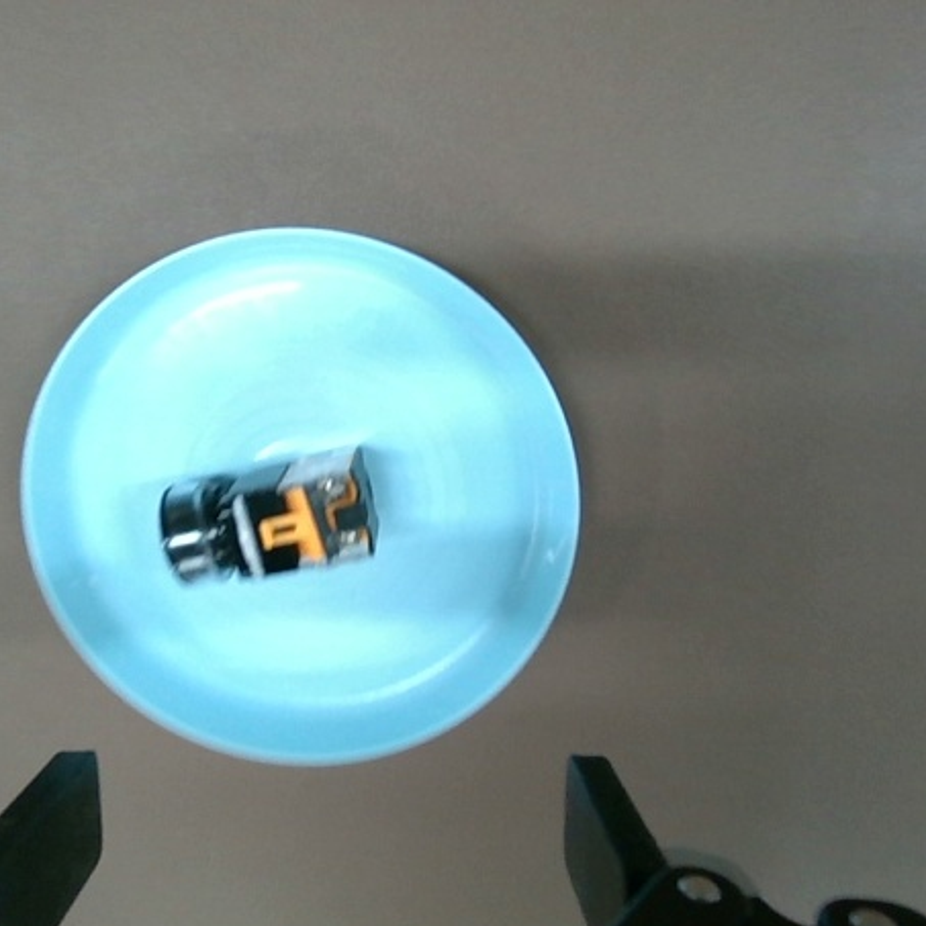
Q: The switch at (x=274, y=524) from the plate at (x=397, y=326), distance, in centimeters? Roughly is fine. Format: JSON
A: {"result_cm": 8}
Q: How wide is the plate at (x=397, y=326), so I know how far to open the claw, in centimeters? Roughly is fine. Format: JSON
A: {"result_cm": 19}
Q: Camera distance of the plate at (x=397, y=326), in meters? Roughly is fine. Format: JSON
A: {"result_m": 0.26}
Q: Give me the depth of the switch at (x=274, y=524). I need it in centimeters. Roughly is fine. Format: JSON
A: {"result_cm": 25}
